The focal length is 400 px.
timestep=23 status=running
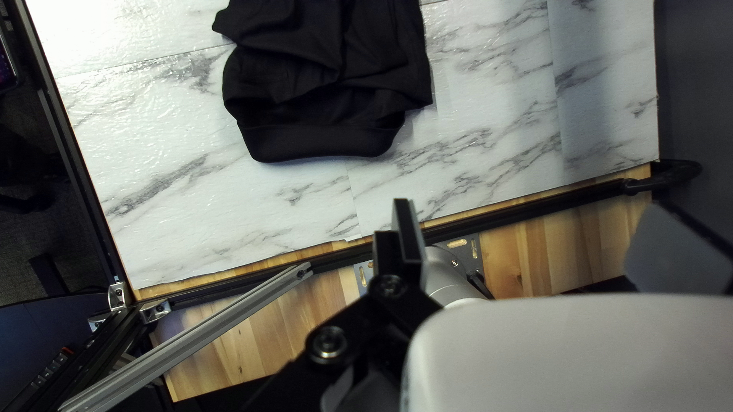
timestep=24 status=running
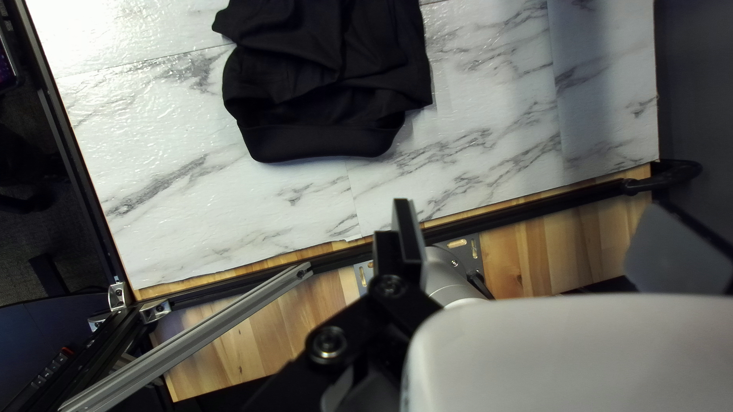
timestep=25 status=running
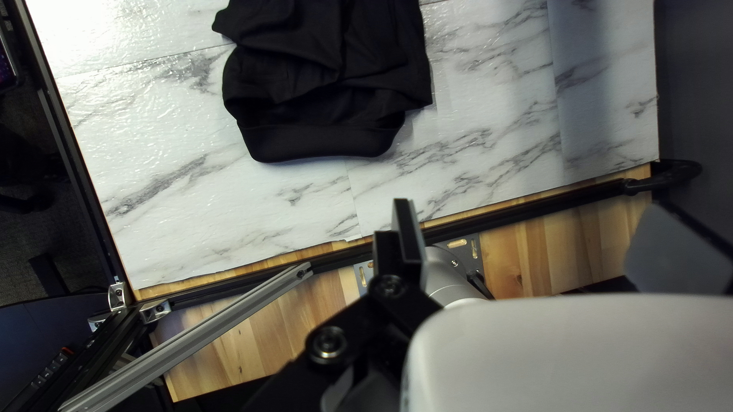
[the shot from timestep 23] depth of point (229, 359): 0.567 m
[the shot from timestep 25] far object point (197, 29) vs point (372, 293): point (197, 29)
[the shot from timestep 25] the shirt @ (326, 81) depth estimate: 0.476 m
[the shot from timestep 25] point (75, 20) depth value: 0.452 m
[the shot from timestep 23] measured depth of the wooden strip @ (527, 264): 0.609 m
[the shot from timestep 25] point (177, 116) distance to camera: 0.488 m
